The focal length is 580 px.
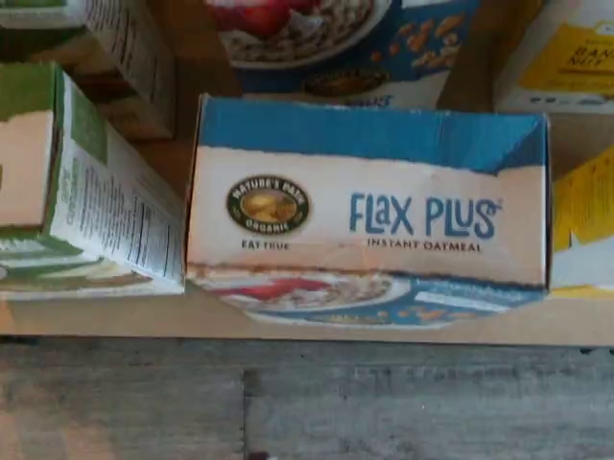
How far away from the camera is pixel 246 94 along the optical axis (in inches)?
13.35

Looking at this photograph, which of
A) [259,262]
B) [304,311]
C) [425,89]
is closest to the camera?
[259,262]

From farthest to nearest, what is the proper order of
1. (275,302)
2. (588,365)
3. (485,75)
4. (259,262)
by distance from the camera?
(588,365) → (485,75) → (275,302) → (259,262)

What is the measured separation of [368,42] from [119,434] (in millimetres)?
354

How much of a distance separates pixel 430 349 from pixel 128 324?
23.1 centimetres

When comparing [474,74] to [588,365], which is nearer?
[474,74]

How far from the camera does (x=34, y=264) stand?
9.38 inches

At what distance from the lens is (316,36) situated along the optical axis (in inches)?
11.07

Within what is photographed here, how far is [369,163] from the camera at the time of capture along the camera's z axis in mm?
204

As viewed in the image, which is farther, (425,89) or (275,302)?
(425,89)

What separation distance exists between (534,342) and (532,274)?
21.9cm

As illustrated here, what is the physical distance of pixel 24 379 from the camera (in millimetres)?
469

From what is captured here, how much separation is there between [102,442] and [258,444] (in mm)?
124

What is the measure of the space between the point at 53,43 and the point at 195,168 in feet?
0.430

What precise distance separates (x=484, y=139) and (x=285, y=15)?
4.49 inches

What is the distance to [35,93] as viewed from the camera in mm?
207

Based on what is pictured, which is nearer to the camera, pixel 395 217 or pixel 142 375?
pixel 395 217

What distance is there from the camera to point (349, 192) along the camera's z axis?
203 millimetres

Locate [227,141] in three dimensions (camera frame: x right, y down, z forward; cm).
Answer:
(-3.1, -3.5, 20.4)

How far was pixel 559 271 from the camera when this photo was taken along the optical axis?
0.298m

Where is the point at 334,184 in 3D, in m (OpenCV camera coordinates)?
(0.007, -0.020, 0.204)

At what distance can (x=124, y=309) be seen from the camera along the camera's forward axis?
15.53 inches

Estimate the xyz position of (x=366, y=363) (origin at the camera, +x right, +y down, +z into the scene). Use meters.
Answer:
(0.041, 0.098, 0.461)
